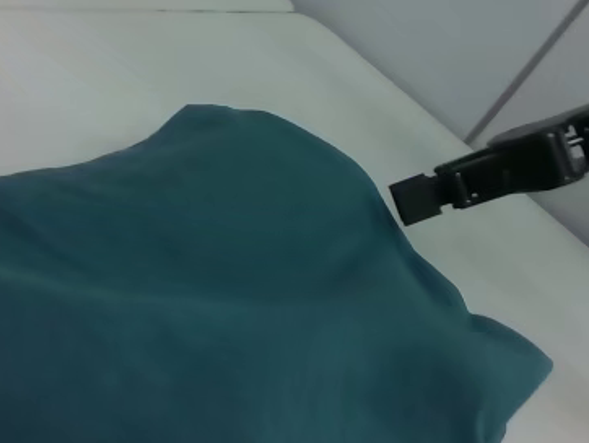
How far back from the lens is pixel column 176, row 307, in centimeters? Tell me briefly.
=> The depth of pixel column 176, row 307 is 38.5 cm.
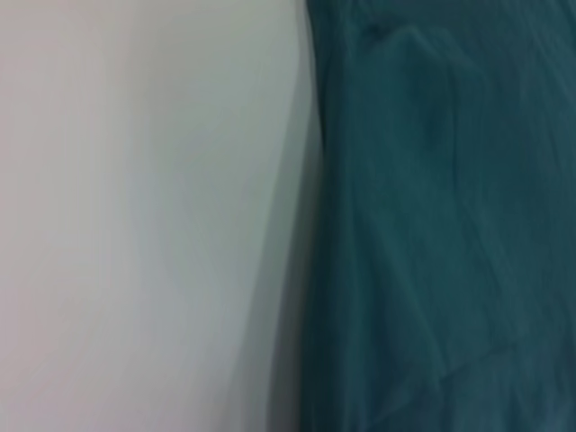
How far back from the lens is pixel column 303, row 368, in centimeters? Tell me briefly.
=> The depth of pixel column 303, row 368 is 20.6 cm.
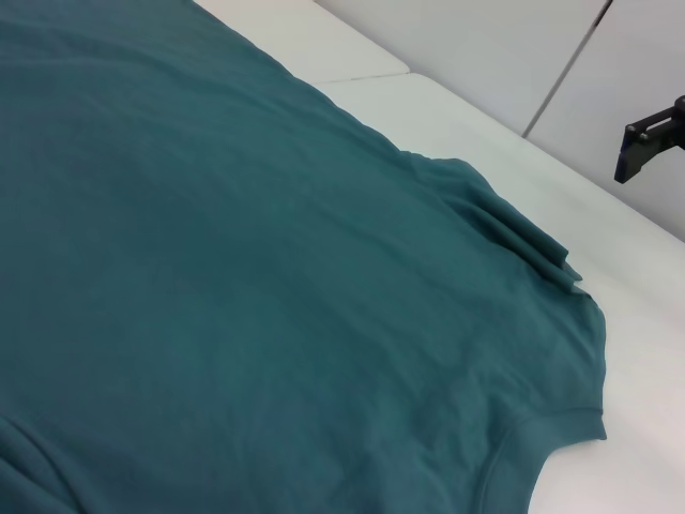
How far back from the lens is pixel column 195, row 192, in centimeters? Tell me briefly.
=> The depth of pixel column 195, row 192 is 45.1 cm.
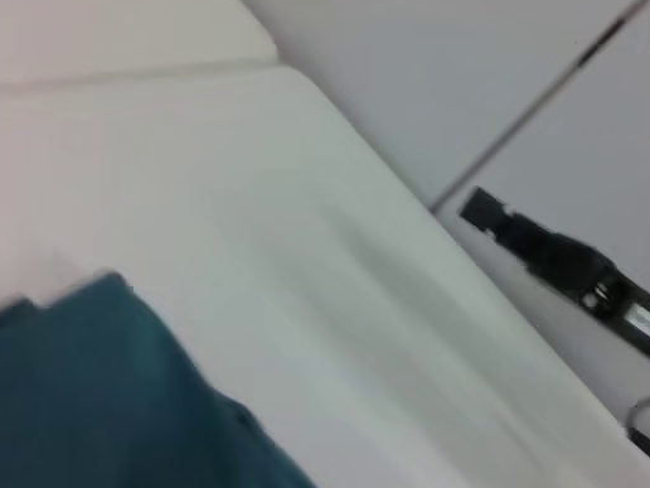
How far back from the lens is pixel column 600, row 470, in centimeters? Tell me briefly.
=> The depth of pixel column 600, row 470 is 54.3 cm.
